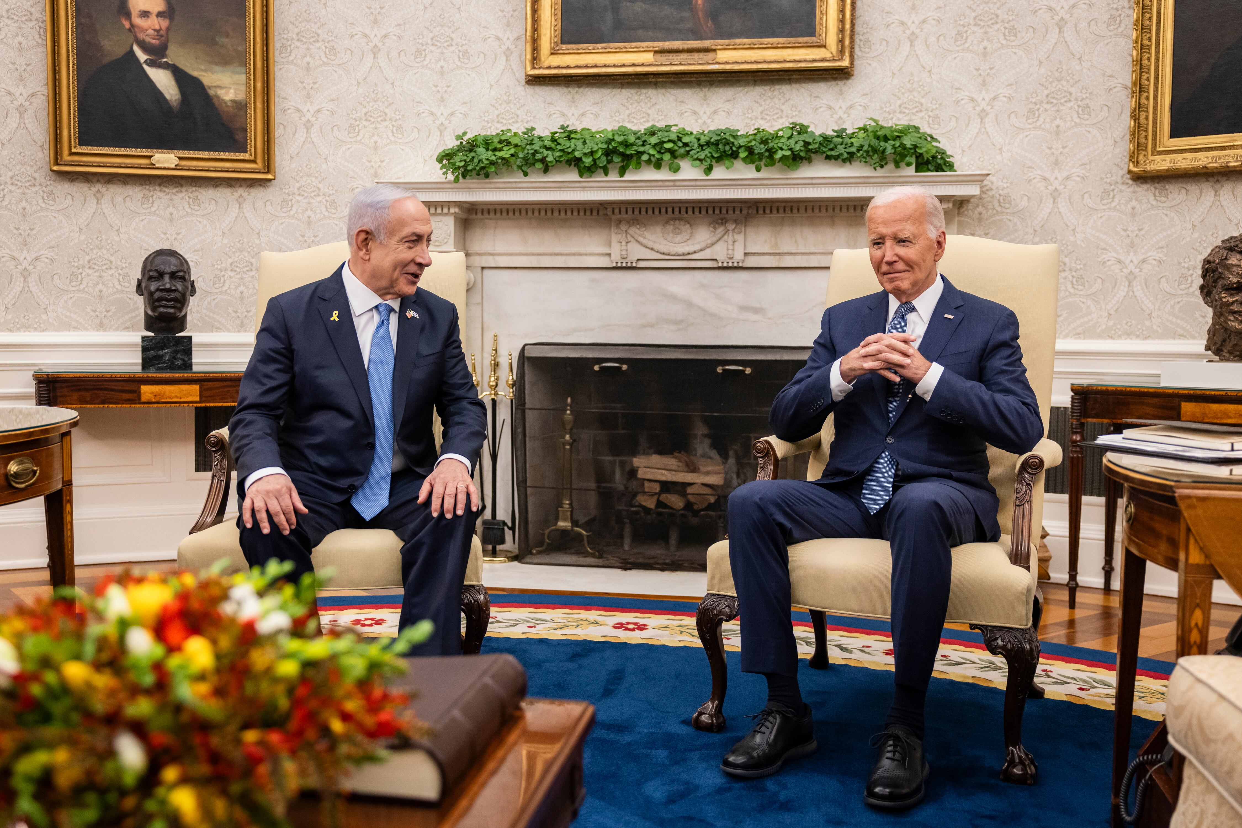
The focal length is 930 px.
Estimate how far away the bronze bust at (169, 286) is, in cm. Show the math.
Edges: (165, 248), (165, 334)
True size ≈ 36.9 cm
Size in pixels = 334 − 248 = 86 px
Distance = focal length × true size / size in pixels = 930 × 36.9 / 86 = 399.0 cm
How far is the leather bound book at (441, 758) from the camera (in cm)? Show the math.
Edges: (344, 788), (521, 664)
True size ≈ 24.9 cm
Size in pixels = √((521 − 344)² + (788 − 664)²) = 216 px
Distance = focal length × true size / size in pixels = 930 × 24.9 / 216 = 107.2 cm
